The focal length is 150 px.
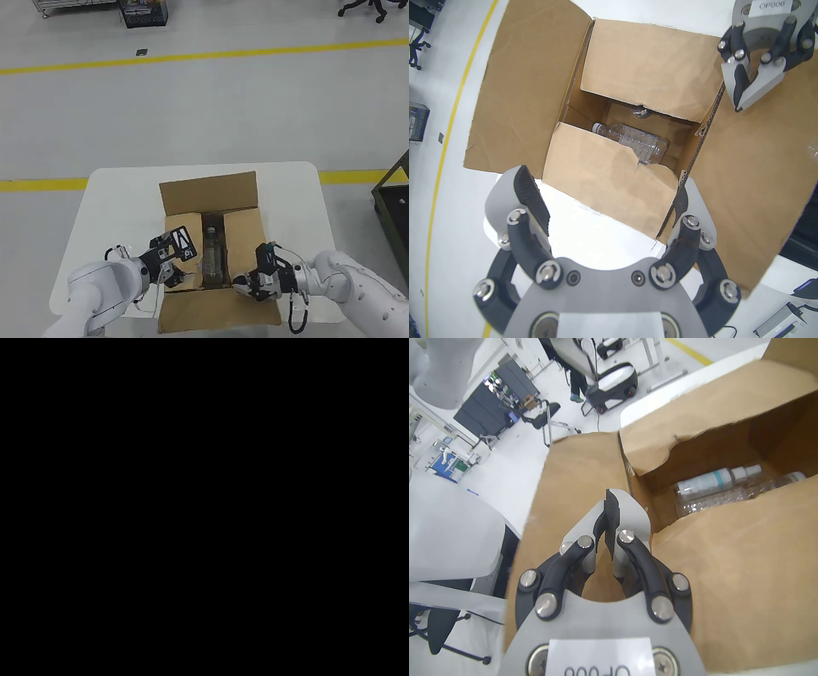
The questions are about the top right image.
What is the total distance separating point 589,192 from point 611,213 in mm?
55

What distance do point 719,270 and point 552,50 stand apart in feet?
1.133

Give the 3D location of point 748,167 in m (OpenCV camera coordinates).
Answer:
(0.170, -0.004, 0.177)

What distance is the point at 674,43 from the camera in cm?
22.8

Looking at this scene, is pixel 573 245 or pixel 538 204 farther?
pixel 573 245

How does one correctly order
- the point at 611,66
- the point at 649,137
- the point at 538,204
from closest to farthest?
the point at 538,204
the point at 611,66
the point at 649,137

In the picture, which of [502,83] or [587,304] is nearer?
[587,304]

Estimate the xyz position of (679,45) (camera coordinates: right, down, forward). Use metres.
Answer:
(0.111, -0.193, 0.226)

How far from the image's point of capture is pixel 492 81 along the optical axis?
0.216 m

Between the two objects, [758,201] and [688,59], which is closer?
[758,201]

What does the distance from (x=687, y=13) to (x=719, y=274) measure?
521mm

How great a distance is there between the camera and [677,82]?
0.783 ft

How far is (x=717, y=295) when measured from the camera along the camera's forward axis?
61mm

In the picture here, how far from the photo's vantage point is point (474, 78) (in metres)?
1.516

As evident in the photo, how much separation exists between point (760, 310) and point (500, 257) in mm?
1314

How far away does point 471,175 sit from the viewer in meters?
1.539

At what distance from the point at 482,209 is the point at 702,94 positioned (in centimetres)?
194.3

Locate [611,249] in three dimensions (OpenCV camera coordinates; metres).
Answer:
(0.007, 0.209, 0.399)

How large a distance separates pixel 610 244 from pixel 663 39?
44.4cm

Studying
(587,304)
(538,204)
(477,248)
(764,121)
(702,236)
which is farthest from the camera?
(477,248)

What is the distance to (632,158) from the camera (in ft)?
0.828

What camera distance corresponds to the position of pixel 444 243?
5.655 ft

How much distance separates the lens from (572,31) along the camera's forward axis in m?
0.259
